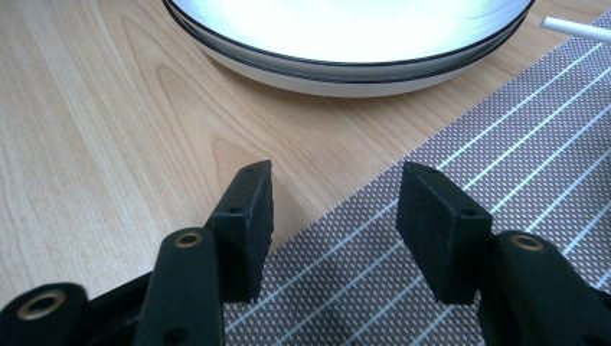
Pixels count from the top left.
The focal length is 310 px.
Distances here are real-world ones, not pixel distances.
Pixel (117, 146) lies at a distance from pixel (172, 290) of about 106 mm.
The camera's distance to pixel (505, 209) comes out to 120 mm.
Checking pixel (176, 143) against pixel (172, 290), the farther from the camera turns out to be pixel (176, 143).
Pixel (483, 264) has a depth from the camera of 68 mm.
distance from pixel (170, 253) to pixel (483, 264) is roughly 66 mm
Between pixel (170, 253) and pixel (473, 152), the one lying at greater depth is pixel (473, 152).
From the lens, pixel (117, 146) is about 136 mm away.
